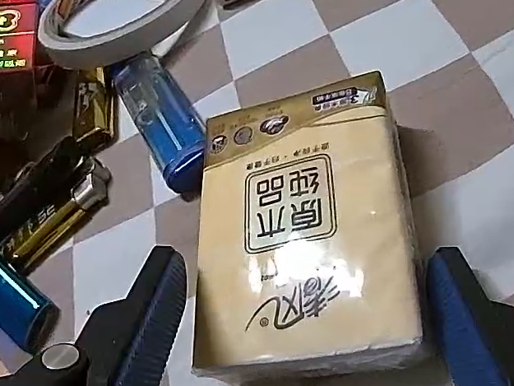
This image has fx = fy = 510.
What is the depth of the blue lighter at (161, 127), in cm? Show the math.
True size: about 2.3 cm
Edge pixels: (143, 138), (195, 109)
Apparent size = sqrt((195 - 143)^2 + (138 - 109)^2) = 60 px
Depth = focal length * true size / apparent size = 510 * 2.3 / 60 = 19.6 cm
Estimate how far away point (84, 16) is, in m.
0.243
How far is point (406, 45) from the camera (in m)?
0.171
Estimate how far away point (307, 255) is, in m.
0.108
